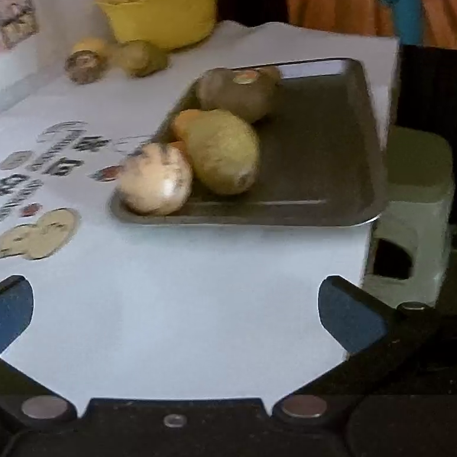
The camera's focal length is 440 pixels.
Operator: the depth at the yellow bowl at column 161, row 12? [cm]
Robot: about 62.1 cm
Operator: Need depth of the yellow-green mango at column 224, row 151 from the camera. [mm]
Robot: about 316 mm
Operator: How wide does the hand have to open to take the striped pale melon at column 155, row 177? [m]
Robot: about 0.055 m
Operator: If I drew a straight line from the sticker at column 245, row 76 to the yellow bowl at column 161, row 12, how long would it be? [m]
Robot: about 0.269 m
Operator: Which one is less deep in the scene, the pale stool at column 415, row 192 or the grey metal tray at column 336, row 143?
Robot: the grey metal tray
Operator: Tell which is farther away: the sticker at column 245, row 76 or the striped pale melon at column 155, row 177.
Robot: the sticker
